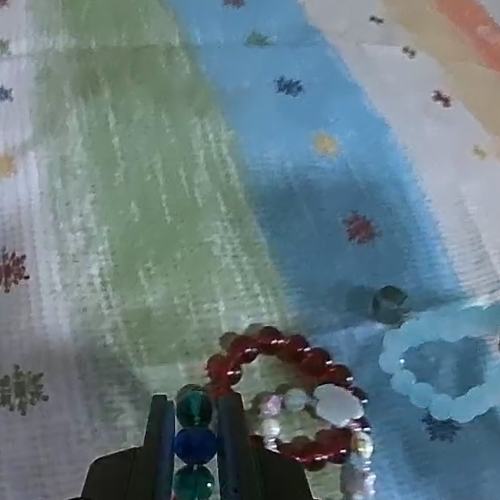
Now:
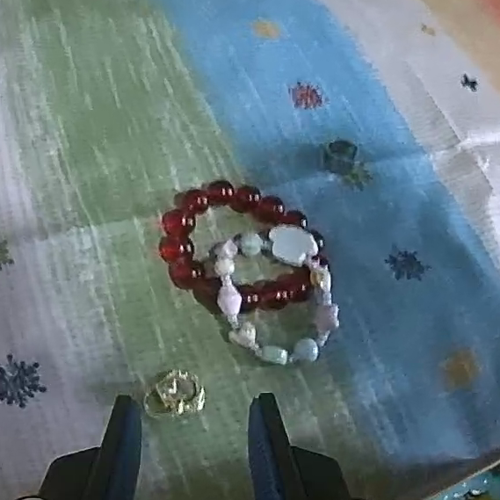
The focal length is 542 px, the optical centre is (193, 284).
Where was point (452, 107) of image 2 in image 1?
[498, 246]
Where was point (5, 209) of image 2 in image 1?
[40, 332]
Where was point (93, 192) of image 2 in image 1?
[136, 324]
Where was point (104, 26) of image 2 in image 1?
[156, 119]
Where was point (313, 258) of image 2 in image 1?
[356, 422]
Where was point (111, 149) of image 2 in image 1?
[157, 274]
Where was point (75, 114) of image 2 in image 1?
[120, 227]
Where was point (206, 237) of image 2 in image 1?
[250, 386]
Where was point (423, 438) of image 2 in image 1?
out of view
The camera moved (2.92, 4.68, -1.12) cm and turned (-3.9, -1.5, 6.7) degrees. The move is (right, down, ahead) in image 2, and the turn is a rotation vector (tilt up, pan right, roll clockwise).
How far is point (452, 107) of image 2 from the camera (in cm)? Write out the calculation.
Match in image 1: (498, 246)
Lens distortion: too large to triangulate
Depth: about 31.3 cm
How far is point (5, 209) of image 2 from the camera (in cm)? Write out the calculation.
Match in image 1: (40, 332)
Lens distortion: too large to triangulate
Depth: about 23.6 cm
